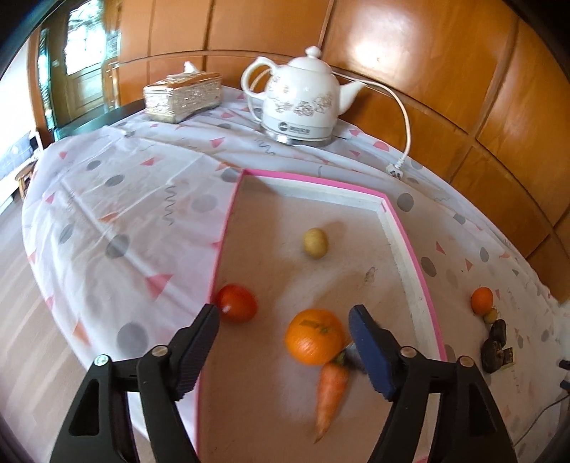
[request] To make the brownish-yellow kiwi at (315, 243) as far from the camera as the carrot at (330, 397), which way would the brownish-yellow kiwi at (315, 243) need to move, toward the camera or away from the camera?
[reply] toward the camera
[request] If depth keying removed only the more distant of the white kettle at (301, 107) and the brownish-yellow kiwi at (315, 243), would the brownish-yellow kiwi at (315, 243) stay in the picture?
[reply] yes
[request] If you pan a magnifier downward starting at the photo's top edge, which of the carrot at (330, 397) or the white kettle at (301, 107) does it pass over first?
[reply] the white kettle
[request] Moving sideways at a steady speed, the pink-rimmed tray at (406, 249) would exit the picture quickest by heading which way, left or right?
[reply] right
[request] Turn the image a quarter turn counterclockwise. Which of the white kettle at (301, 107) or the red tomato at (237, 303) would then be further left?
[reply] the white kettle
